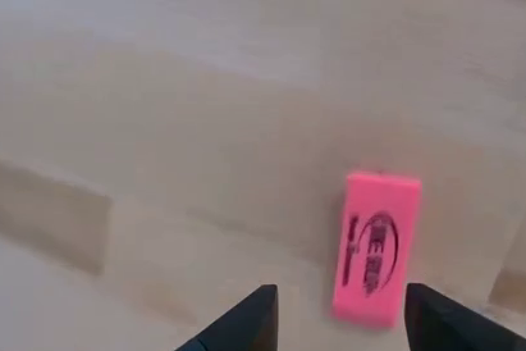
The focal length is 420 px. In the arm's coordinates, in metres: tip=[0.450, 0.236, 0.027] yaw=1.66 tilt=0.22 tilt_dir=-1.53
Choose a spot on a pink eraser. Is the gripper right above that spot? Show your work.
Pink eraser: at (383, 196)
Going straight down, the gripper lands at: (357, 264)
Error right in the picture ≈ 0.006 m
Error up in the picture ≈ 0.023 m
Picture right, in the arm's axes = (cos(yaw), sin(yaw)) = (cos(1.66), sin(1.66)) = (-0.089, 0.996)
Picture up, in the arm's axes = (-sin(yaw), cos(yaw)) = (-0.996, -0.089)
Move = error right × picture right + error up × picture up = 0.006 × (-0.089, 0.996) + 0.023 × (-0.996, -0.089) = (-0.023, 0.004) m
New position = tip + move = (0.450, 0.236) + (-0.023, 0.004) = (0.427, 0.240) m
Length of the move = √((-0.023)² + 0.004²) = 0.023 m
Lined up (within 0.02 m)? 0.023 ≥ 0.02, so no
